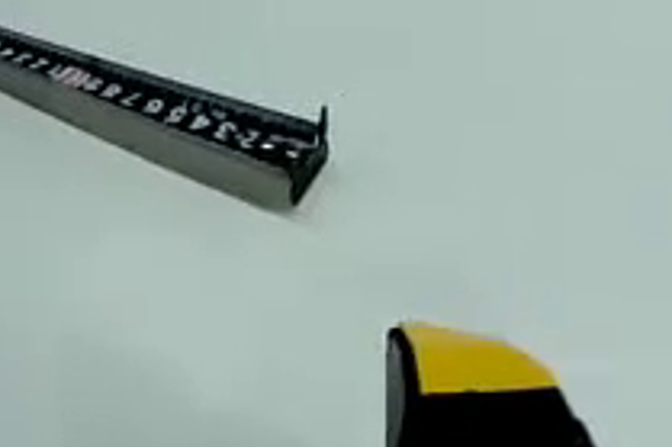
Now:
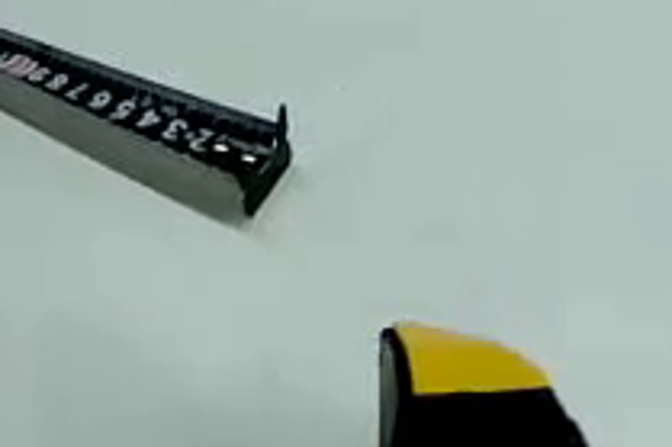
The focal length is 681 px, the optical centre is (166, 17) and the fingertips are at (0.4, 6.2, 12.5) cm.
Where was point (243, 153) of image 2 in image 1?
[288, 150]
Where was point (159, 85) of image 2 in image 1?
[207, 92]
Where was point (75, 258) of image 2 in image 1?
[108, 260]
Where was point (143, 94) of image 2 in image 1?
[192, 101]
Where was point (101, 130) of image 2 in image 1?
[153, 132]
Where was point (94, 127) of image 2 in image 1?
[147, 129]
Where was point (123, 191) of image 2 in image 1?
[169, 186]
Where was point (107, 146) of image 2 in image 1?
[158, 146]
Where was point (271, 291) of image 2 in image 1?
[296, 290]
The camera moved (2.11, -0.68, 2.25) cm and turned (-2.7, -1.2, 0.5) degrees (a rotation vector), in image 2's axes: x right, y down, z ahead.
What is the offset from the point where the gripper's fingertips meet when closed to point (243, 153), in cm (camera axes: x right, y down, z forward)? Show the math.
Same point in image 1: (288, 150)
Lens distortion: small
Corrected for the turn = (288, 150) rotated by (2.7, 1.2, -0.5) degrees = (303, 116)
Shift in x = 303 - 243 = 60 px
Pixels from centre = 303 - 166 = 137 px
Depth = (focal length * move right - pixels from centre * move ahead) / shift = (681 * 2.11 - 137 * 2.25) / 60 = (1436.91 - 308.25) / 60 = 1128.66 / 60 = 18.8 cm
Right of the camera = (x - centre x) * depth / focal length = (243 - 166) * 18.8 / 681 = 2.1 cm
Down from the camera = (y - centre y) * depth / focal length = (153 - 17) * 18.8 / 681 = 3.8 cm
Offset = (right, down, depth) - fingertips = (2.1, 3.8, 18.8) - (0.4, 6.2, 12.5) = (1.7, -2.4, 6.3) cm
Is that point where the fingertips would close? no
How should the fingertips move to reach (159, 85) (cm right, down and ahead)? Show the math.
Same point in image 1: (207, 92)
Lens distortion: small
Corrected for the turn = (207, 92) rotated by (2.7, 1.2, -0.5) degrees = (222, 59)
Shift in x = 222 - 159 = 63 px
Pixels from centre = 222 - 166 = 56 px
Depth = (focal length * move right - pixels from centre * move ahead) / shift = (681 * 2.11 - 56 * 2.25) / 63 = (1436.91 - 126) / 63 = 1310.91 / 63 = 20.8 cm
Right of the camera = (x - centre x) * depth / focal length = (159 - 166) * 20.8 / 681 = -0.2 cm
Down from the camera = (y - centre y) * depth / focal length = (85 - 17) * 20.8 / 681 = 2.1 cm
Offset = (right, down, depth) - fingertips = (-0.2, 2.1, 20.8) - (0.4, 6.2, 12.5) = (-0.6, -4.1, 8.3) cm
Is that point where the fingertips would close? no
